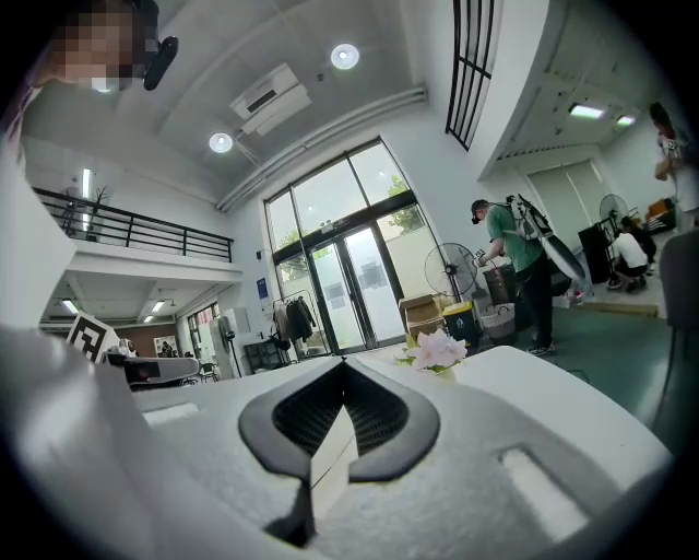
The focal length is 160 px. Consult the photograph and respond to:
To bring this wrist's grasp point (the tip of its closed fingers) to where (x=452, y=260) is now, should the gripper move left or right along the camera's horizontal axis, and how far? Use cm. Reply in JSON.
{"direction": "right", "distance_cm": 171.0}

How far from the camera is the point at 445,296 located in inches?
104.16

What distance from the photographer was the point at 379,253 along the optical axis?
121.33 inches

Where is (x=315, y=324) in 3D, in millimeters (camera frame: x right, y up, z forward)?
(-623, -956, 3225)

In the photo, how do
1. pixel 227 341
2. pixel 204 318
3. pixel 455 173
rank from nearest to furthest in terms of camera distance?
1. pixel 455 173
2. pixel 227 341
3. pixel 204 318

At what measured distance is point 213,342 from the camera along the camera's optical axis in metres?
3.53

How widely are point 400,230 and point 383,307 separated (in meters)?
1.49

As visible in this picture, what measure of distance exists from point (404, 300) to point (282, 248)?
9.778 feet

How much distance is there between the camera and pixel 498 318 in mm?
1346

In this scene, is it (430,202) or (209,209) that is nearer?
(430,202)

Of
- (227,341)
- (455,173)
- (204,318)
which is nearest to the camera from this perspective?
(455,173)

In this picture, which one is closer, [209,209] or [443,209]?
[443,209]

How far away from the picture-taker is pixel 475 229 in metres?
2.23

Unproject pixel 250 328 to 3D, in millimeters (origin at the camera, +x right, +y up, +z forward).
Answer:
(-2333, -1270, 3627)

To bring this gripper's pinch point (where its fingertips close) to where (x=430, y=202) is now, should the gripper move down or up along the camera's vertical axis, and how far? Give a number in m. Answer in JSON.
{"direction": "up", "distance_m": 1.323}

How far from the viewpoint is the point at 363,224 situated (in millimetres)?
3176

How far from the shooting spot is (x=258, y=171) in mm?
3382

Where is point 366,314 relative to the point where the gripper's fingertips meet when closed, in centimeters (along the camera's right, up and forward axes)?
(39.2, -66.0, 296.2)

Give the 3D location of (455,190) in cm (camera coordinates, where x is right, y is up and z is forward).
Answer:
(190.2, 148.7, 236.6)

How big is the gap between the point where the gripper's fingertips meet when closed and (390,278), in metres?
2.97

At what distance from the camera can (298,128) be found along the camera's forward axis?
337.9 centimetres

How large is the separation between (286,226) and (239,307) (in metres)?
2.31

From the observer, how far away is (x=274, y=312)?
10.709 feet

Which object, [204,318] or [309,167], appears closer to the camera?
[309,167]

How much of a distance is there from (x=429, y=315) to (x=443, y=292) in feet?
2.25

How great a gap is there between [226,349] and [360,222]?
164.85 inches

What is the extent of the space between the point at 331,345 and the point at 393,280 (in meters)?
1.79
